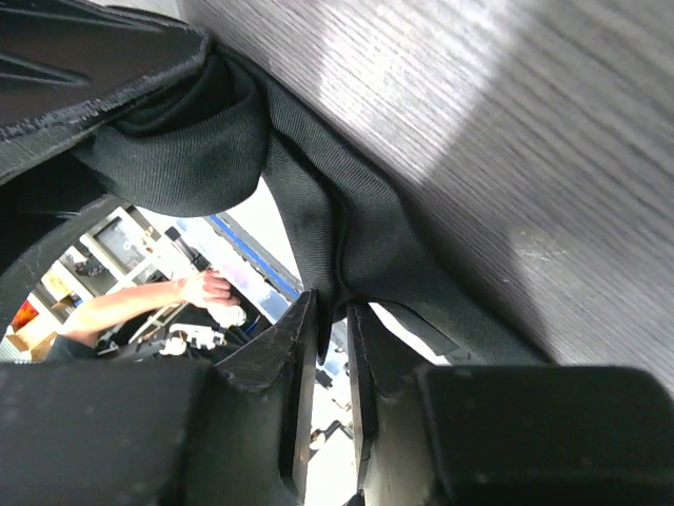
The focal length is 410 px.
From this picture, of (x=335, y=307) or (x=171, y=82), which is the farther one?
(x=335, y=307)

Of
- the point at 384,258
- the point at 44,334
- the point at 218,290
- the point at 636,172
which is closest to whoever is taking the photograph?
the point at 636,172

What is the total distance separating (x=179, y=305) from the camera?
3.251 feet

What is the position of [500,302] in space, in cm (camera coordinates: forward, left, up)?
(12.3, -4.9, -1.5)

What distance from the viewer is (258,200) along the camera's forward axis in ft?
0.76

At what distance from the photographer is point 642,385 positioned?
0.112 feet

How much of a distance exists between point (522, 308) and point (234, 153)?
9.9 cm

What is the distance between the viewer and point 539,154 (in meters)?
0.07

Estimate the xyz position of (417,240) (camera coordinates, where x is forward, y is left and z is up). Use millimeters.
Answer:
(124, -24, 3)

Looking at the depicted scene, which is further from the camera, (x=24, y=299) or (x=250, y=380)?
(x=24, y=299)

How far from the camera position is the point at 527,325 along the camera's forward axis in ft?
0.40

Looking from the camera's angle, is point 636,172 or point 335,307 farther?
point 335,307

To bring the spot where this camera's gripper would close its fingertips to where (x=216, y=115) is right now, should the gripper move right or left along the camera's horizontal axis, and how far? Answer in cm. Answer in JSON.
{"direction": "left", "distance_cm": 3.2}

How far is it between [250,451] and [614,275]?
0.252ft

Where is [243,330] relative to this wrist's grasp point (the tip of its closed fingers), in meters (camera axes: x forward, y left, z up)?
(0.862, 0.230, -0.173)

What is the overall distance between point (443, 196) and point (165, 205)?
0.09 meters

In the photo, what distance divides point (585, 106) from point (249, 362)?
0.07m

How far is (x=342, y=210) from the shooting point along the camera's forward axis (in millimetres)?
140

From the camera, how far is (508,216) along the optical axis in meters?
0.09

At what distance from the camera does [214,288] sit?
0.92 meters

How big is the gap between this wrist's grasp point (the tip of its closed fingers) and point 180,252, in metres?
0.87

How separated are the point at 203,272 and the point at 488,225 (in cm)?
93.6

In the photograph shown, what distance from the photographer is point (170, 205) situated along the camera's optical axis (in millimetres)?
136

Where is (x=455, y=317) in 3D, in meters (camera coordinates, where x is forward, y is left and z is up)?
(0.138, -0.039, -0.022)

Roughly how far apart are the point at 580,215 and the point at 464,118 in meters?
0.03

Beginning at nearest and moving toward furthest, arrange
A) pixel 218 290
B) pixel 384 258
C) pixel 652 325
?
pixel 652 325, pixel 384 258, pixel 218 290

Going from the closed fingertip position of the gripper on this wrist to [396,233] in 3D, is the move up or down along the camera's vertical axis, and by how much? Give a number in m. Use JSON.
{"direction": "up", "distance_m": 0.024}
